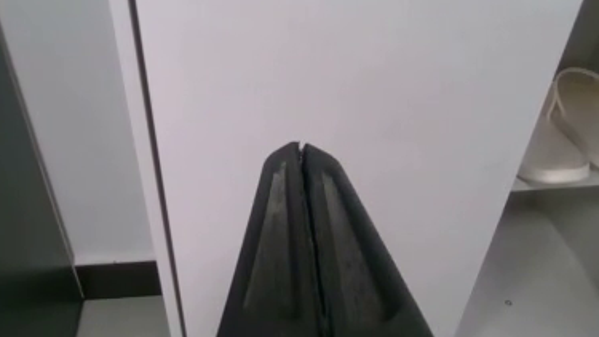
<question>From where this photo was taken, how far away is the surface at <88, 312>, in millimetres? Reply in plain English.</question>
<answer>Around 735 millimeters.</answer>
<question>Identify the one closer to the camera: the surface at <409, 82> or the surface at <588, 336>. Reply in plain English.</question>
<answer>That would be the surface at <409, 82>.</answer>
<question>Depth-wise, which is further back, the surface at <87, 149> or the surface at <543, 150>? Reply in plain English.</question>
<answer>I think the surface at <87, 149>.</answer>
